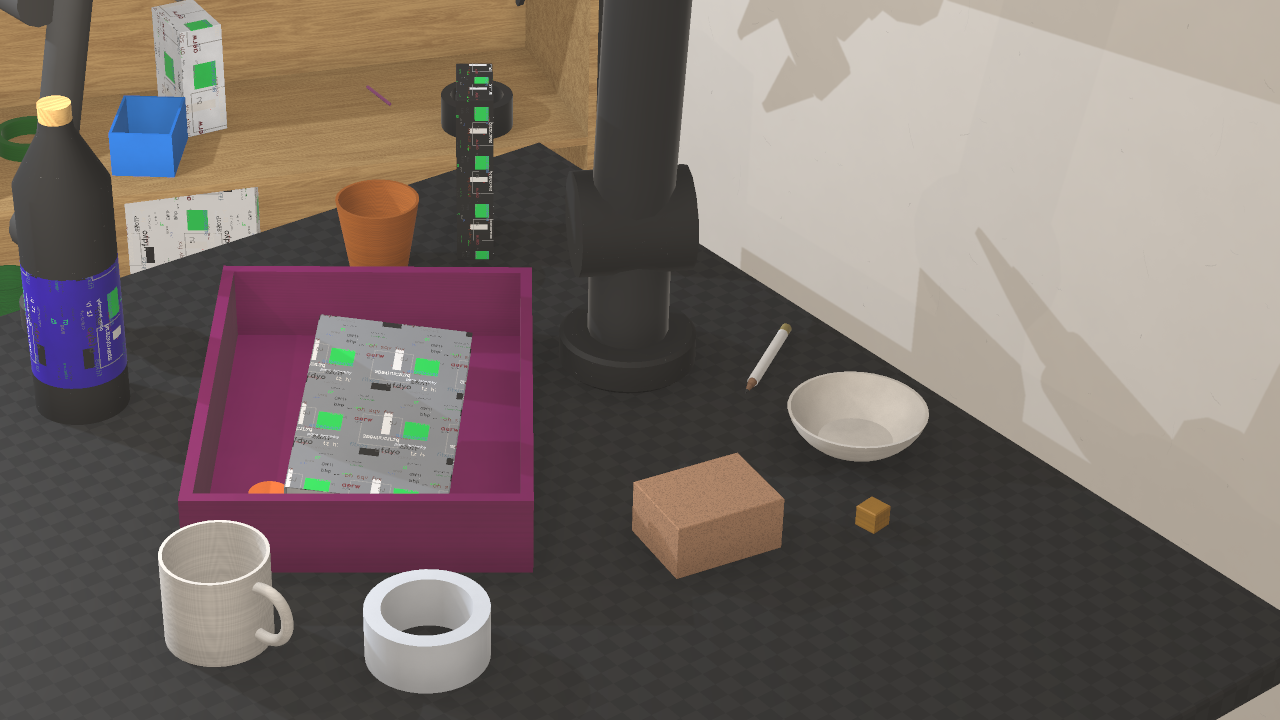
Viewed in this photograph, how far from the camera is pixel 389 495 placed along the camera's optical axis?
2214 millimetres

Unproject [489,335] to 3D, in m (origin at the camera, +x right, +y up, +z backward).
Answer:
(-0.149, 0.024, -2.579)

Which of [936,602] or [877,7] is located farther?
[877,7]

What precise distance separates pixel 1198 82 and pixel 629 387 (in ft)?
1.978

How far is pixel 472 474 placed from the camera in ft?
7.781

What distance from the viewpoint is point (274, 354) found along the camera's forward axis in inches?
99.91

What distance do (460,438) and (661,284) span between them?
0.245 metres

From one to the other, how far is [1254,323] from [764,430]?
469 millimetres

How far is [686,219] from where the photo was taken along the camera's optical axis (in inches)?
95.74

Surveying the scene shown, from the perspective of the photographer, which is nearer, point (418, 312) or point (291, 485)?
point (291, 485)

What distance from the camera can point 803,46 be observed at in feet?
9.340

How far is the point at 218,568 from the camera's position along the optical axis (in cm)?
218.5

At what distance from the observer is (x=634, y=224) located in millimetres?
2423

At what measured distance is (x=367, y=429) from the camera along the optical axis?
2311mm

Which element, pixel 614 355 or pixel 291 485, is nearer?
pixel 291 485

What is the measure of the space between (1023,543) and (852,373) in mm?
262

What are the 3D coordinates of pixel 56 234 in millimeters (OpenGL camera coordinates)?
(-520, 112, -2321)

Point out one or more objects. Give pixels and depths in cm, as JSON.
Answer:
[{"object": "cube", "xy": [872, 515], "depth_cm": 230.6}]
